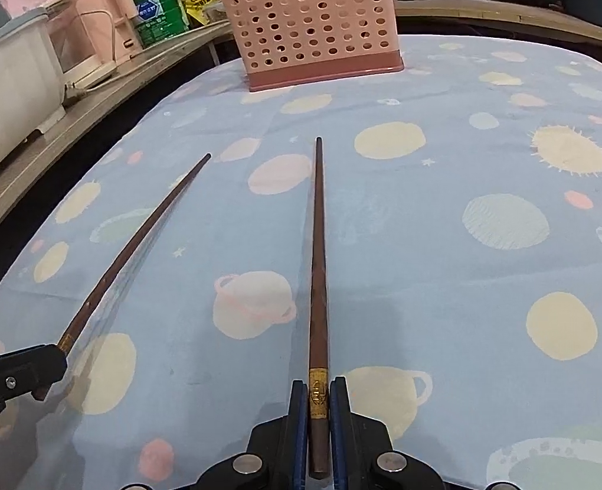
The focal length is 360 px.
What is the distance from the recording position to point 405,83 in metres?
0.34

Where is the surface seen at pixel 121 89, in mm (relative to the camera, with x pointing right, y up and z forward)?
(-255, 230, 445)

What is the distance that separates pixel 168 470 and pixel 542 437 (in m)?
0.15

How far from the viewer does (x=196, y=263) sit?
215mm

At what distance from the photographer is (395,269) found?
0.17m

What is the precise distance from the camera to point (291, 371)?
0.15m

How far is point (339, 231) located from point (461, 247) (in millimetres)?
67

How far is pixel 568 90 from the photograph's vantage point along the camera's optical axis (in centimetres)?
28.7

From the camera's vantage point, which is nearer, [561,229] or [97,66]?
[561,229]

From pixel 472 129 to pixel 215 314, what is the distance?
22.7 centimetres

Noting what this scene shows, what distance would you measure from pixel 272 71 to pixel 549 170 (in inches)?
12.84

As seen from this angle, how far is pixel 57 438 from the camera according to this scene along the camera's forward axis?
149mm

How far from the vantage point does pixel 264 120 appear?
0.34 metres

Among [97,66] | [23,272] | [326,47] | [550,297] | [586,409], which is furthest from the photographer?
[97,66]

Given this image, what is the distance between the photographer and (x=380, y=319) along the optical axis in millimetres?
156

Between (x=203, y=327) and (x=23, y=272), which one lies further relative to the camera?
(x=23, y=272)

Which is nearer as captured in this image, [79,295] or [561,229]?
[561,229]

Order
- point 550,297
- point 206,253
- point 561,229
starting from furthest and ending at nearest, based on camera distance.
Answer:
1. point 206,253
2. point 561,229
3. point 550,297

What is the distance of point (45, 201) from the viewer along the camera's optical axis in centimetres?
37.4

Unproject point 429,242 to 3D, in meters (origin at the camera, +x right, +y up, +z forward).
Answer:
(0.066, 0.003, 0.182)

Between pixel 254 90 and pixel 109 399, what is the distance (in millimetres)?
381

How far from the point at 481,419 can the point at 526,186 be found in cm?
15.1

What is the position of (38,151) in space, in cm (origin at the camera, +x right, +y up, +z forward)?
(-32.3, 12.9, 35.7)
